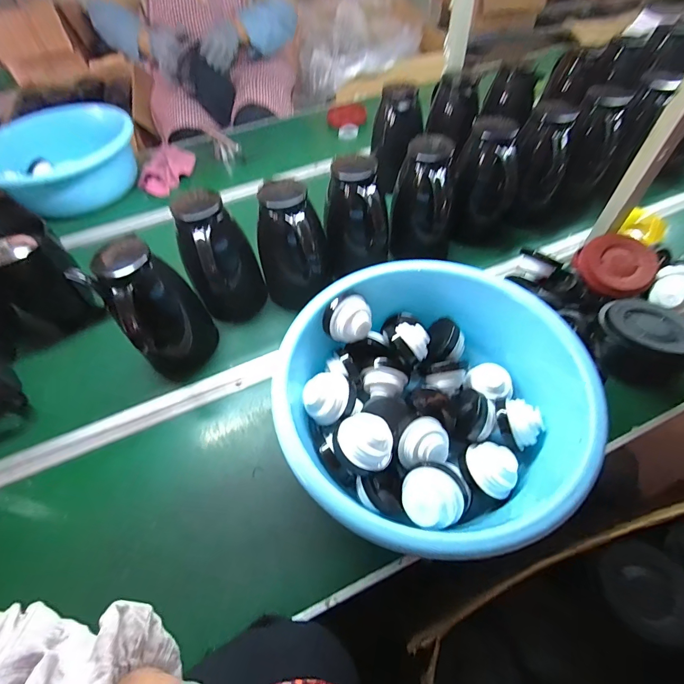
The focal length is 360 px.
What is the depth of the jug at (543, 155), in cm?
72.5
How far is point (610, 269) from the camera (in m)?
0.631
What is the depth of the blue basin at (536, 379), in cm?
49.1
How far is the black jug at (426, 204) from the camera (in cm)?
67.5
